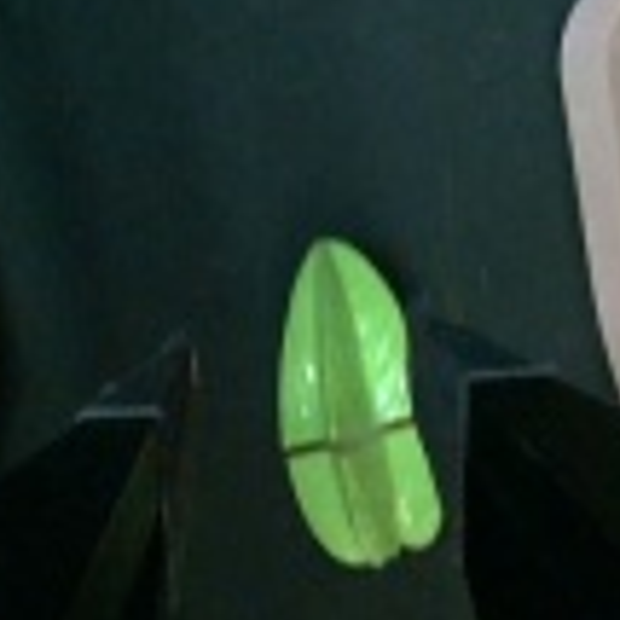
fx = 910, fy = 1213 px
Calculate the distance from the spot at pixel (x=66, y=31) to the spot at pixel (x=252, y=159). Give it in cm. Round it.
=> 9 cm
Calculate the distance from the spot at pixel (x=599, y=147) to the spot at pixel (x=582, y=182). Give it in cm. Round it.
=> 1 cm
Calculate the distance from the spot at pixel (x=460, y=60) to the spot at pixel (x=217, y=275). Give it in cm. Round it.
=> 11 cm
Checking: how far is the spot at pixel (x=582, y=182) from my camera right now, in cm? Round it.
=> 28 cm
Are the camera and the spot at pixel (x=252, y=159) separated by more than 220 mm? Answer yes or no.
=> yes
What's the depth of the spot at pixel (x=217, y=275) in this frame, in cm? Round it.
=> 35 cm
